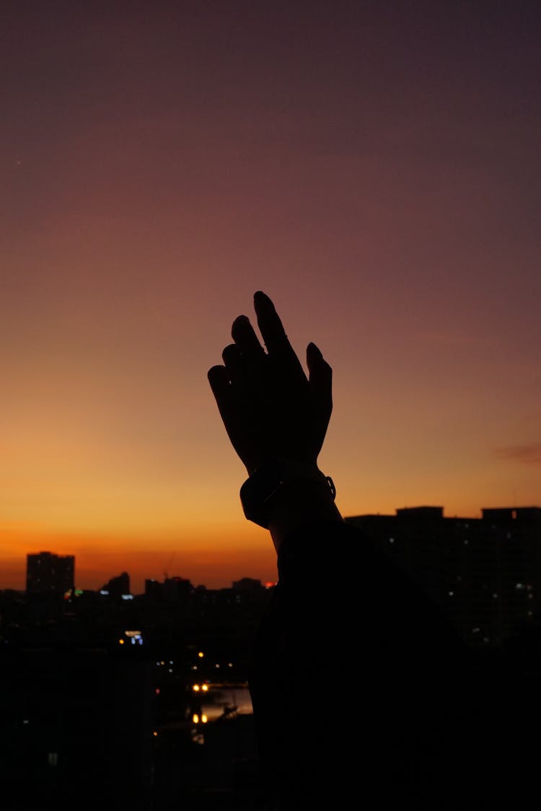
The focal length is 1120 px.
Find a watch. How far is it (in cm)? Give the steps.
Location: (273, 484)
Opposite edges: (241, 502), (317, 467)
Size in the image = √((317 − 241)² + (502 − 467)²) = 84 px
Real size ≈ 7.6 cm
Distance from the camera = focal length × real size / size in the image = 1120 × 7.6 / 84 = 101.3 cm
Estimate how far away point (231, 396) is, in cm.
112.7
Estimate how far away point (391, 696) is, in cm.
80.3
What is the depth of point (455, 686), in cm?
81.4
